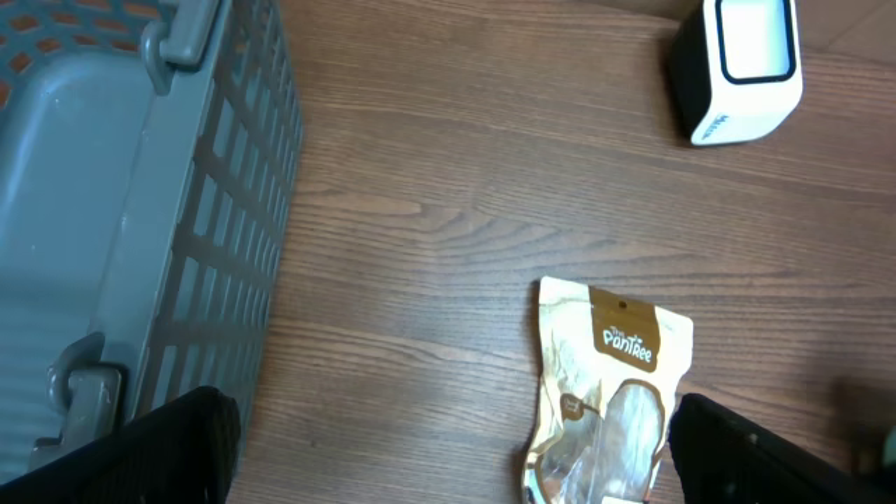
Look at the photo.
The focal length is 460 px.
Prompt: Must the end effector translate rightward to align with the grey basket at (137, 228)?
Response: No.

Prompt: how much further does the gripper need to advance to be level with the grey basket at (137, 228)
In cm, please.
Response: 6.6

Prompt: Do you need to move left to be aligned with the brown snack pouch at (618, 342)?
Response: No.

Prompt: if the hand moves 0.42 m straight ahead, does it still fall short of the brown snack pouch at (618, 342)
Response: No.

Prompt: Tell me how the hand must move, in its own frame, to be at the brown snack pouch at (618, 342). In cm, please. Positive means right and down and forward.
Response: (13.7, 15.7, 23.1)

